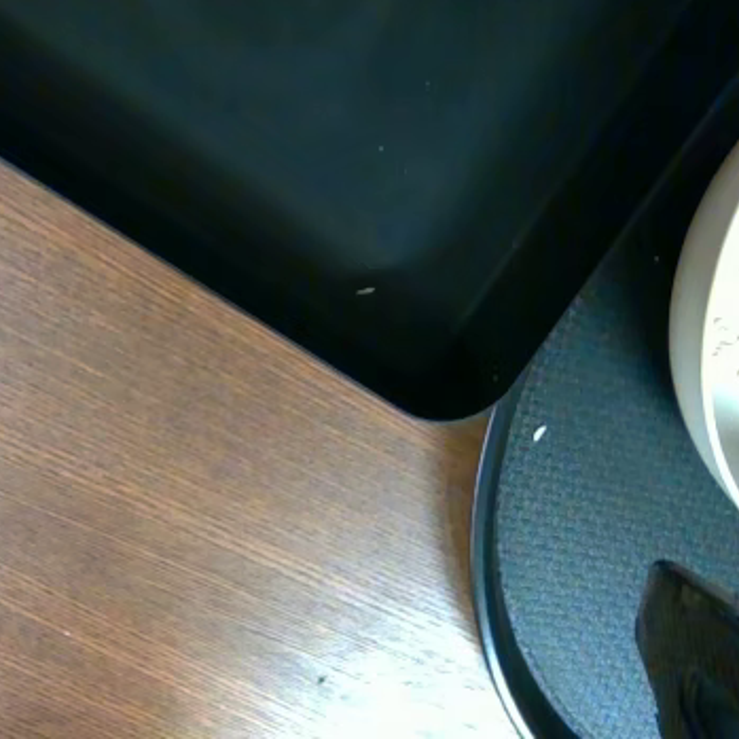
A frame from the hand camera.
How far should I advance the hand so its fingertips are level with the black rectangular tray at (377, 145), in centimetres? ~16.8 centimetres
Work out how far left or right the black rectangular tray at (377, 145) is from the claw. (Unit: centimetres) right 2.2 centimetres
